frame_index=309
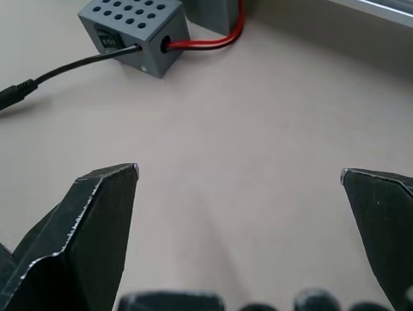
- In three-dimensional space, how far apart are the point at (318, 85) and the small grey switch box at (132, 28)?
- 12.1 cm.
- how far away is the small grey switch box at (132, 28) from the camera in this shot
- 21.0 cm.
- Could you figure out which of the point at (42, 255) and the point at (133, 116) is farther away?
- The point at (133, 116).
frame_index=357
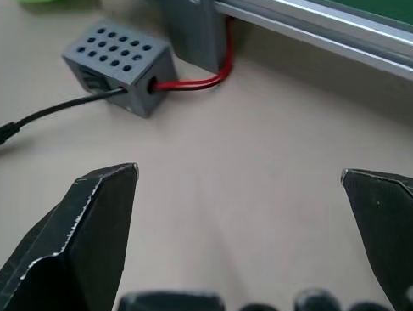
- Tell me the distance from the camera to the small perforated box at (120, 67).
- 20.6 cm.
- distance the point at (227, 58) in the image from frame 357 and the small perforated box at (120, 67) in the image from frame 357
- 7.6 cm.
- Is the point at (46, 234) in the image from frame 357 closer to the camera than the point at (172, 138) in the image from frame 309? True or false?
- True.
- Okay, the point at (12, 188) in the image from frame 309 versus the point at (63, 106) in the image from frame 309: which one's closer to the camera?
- The point at (12, 188) in the image from frame 309.
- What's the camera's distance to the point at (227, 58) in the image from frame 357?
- 23.8 cm.
